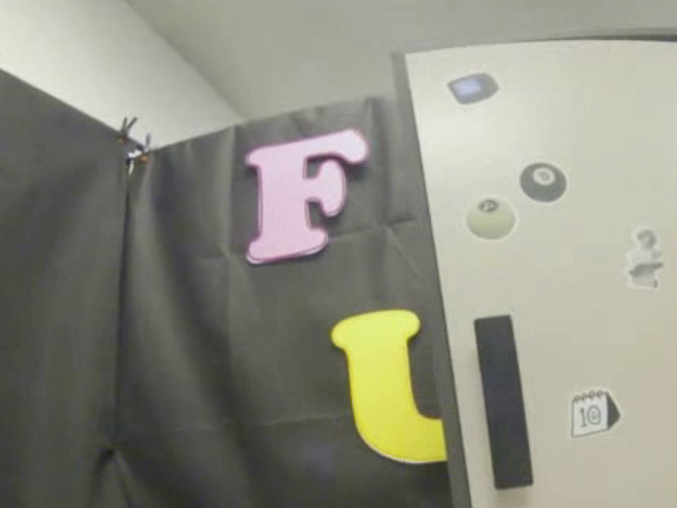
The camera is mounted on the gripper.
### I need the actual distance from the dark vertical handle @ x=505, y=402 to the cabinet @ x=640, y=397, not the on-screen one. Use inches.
That's roughly 4.7 in.

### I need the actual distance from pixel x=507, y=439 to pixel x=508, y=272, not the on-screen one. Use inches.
That's roughly 6.8 in.

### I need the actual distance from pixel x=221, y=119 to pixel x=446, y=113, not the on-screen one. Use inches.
That's roughly 99.0 in.

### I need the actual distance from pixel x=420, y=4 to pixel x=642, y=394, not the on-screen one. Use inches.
That's roughly 96.5 in.

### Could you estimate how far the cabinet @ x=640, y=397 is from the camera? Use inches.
Looks like 14.2 in.

